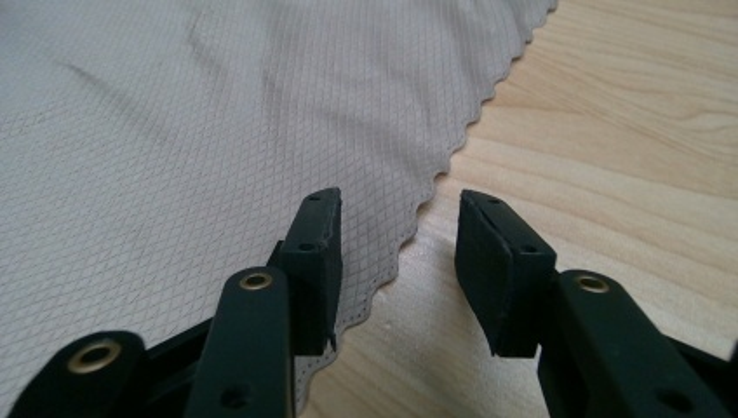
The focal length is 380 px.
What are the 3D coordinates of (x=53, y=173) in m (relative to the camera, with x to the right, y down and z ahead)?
(-0.107, -0.012, 0.127)

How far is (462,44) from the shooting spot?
0.16 m

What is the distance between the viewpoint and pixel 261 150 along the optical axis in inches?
5.17

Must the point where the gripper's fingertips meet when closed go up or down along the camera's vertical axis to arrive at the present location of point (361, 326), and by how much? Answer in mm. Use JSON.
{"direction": "down", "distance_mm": 25}

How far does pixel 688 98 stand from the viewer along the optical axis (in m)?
0.14

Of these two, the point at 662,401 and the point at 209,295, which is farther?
the point at 209,295

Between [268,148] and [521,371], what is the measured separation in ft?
0.34

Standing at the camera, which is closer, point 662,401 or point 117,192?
point 662,401

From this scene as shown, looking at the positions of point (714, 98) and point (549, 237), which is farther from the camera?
point (714, 98)

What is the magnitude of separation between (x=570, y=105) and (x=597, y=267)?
65 millimetres

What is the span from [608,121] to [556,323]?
10.8cm

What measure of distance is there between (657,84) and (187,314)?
7.28 inches

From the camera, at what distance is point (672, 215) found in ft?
0.39

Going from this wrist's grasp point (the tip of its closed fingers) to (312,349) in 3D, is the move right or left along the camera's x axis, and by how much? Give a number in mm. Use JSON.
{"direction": "left", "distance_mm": 20}

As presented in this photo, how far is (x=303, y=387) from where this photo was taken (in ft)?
0.31

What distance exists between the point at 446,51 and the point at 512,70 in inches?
1.09

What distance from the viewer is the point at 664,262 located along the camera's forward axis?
111mm

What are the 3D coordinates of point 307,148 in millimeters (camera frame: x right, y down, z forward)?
(-21, -21, 132)

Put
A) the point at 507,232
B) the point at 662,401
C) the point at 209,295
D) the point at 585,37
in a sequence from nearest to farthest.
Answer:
1. the point at 662,401
2. the point at 507,232
3. the point at 209,295
4. the point at 585,37

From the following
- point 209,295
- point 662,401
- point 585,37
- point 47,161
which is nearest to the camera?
point 662,401

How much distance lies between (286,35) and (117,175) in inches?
3.43

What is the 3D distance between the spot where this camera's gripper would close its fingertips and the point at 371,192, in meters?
0.02

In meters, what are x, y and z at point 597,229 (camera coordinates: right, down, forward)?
(0.071, 0.006, 0.116)

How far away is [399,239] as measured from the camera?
115 millimetres

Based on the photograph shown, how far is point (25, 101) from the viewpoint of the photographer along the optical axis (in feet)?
0.47

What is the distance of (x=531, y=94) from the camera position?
0.472ft

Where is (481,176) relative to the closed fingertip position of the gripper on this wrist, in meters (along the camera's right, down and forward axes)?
(0.029, -0.017, 0.013)
